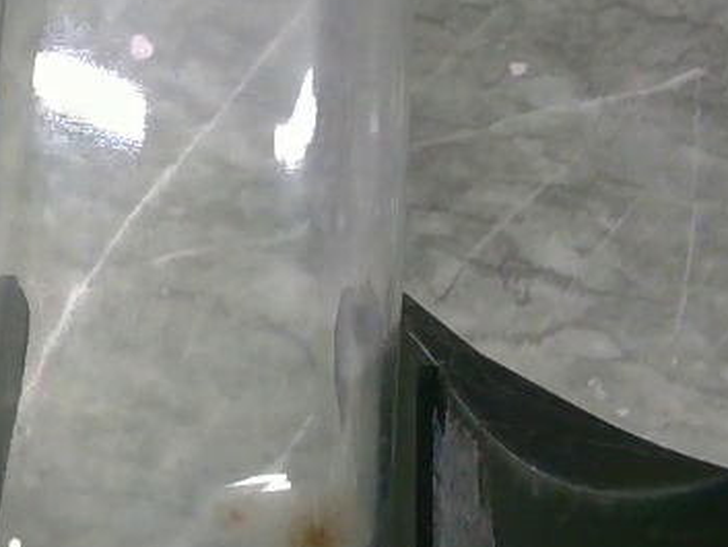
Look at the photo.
<question>Which sits further from the lens, the spot at pixel (471,403) or the spot at pixel (689,448)?</question>
<answer>The spot at pixel (689,448), I'd say.</answer>
<question>What depth would a depth sensor at the camera report for the spot at pixel (159,236)?</question>
<answer>The spot at pixel (159,236) sits about 12.9 cm away.</answer>
<question>Guess how far the spot at pixel (411,149) is from the lens.</question>
<answer>Close to 23.9 cm.</answer>
